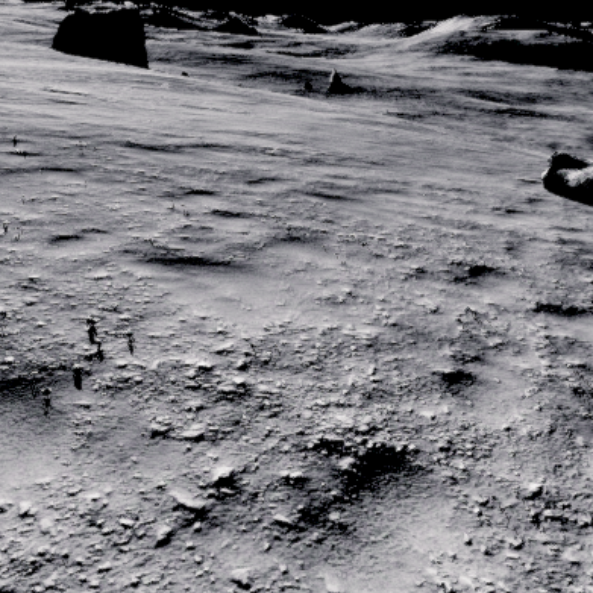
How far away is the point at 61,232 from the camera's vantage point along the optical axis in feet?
17.2

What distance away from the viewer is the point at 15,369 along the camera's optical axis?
2906 mm

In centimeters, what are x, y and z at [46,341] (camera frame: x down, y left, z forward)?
(32, 178, 325)

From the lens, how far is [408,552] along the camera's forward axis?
7.20 feet

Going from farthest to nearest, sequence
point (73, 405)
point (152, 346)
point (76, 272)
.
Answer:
point (76, 272) → point (152, 346) → point (73, 405)

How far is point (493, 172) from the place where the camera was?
46.0 ft

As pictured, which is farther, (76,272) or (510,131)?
(510,131)

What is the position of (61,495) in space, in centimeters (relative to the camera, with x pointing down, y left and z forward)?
(95, 113, 210)

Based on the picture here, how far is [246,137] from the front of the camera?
13.0 meters

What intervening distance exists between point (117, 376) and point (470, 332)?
10.3ft

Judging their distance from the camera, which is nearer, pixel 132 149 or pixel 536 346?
pixel 536 346

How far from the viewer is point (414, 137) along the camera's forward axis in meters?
18.9

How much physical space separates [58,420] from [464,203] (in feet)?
28.9

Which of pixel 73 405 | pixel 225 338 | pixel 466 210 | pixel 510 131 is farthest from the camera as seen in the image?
pixel 510 131

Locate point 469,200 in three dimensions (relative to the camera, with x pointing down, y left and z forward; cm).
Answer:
(-175, -325, 1015)

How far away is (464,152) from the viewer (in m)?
16.8

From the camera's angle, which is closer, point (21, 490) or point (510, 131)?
point (21, 490)

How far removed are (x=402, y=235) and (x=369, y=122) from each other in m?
15.8

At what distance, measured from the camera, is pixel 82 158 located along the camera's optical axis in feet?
27.5

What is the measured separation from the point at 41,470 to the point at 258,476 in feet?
3.63

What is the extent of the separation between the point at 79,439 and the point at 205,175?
6746 mm

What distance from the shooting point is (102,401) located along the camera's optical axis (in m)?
2.77

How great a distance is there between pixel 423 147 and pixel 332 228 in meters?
10.5
